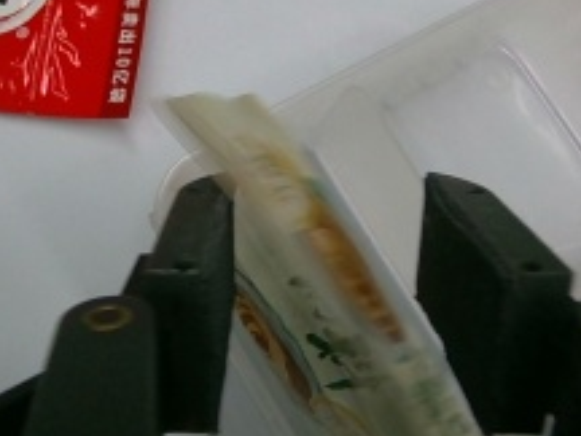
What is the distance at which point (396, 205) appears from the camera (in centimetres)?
28.1

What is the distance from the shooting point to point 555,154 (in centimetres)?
30.5

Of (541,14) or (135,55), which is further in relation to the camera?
(541,14)

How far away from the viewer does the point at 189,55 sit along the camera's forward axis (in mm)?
272

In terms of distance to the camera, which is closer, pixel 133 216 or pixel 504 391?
pixel 504 391

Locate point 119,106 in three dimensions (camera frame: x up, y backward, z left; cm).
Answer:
(4.8, -24.8, 7.4)

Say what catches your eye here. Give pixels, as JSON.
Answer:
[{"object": "pale green-and-tan sachet", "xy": [342, 292]}]

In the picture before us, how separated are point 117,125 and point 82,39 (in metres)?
0.043

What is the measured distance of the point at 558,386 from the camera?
7.6 centimetres

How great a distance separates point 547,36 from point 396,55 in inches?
3.05

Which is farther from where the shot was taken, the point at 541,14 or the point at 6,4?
the point at 541,14

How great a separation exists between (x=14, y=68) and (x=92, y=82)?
0.113 feet

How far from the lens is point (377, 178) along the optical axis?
0.281 meters

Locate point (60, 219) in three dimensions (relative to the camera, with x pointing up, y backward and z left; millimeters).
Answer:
(0, -244, 97)

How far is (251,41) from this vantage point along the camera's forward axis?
0.922ft

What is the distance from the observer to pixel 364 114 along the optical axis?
286mm

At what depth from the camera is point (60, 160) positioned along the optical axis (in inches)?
9.80

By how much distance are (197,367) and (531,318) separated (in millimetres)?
43
